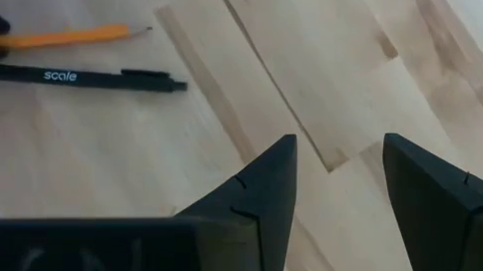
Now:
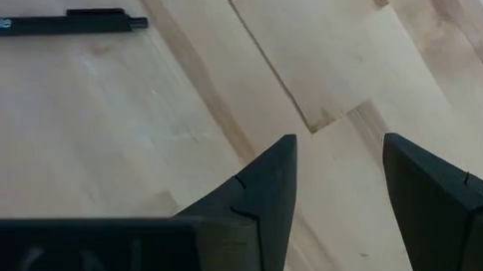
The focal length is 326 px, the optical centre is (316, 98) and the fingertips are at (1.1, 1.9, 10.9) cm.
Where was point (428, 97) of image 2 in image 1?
[434, 138]
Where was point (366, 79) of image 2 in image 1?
[376, 122]
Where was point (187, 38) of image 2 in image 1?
[219, 88]
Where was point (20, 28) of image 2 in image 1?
[83, 81]
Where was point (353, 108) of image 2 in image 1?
[365, 148]
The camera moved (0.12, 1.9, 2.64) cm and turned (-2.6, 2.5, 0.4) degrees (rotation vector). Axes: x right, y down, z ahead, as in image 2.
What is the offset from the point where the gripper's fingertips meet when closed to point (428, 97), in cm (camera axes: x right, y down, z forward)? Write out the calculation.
Match in image 1: (434, 138)
Lens distortion: small
With the camera's turn undone = (434, 138) rotated by (2.6, -2.5, -0.4) degrees = (418, 122)
Disparity in y = 122 - 97 = 25 px
Pixels from centre = 122 - 98 = 24 px
Depth = (focal length · move down - pixels from centre · move ahead) / disparity = (326 · 1.9 - 24 · 2.64) / 25 = (619.4 - 63.36) / 25 = 556.04 / 25 = 22.2 cm
Right of the camera = (x - centre x) · depth / focal length = (428 - 316) · 22.2 / 326 = 7.6 cm
Down from the camera = (y - centre y) · depth / focal length = (97 - 98) · 22.2 / 326 = -0.1 cm
From the fingertips = (right, down, depth) - fingertips = (7.6, -0.1, 22.2) - (1.1, 1.9, 10.9) = (6.5, -2.0, 11.3) cm
Is that point where the fingertips would close? no
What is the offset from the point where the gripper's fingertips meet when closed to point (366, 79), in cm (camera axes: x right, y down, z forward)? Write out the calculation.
Match in image 1: (376, 122)
Lens distortion: small
With the camera's turn undone = (376, 122) rotated by (2.6, -2.5, -0.4) degrees = (361, 107)
Disparity in y = 107 - 79 = 28 px
Pixels from centre = 107 - 98 = 9 px
Depth = (focal length · move down - pixels from centre · move ahead) / disparity = (326 · 1.9 - 9 · 2.64) / 28 = (619.4 - 23.76) / 28 = 595.64 / 28 = 21.3 cm
Right of the camera = (x - centre x) · depth / focal length = (366 - 316) · 21.3 / 326 = 3.3 cm
Down from the camera = (y - centre y) · depth / focal length = (79 - 98) · 21.3 / 326 = -1.2 cm
From the fingertips = (right, down, depth) - fingertips = (3.3, -1.2, 21.3) - (1.1, 1.9, 10.9) = (2.2, -3.1, 10.4) cm
Is that point where the fingertips would close? no
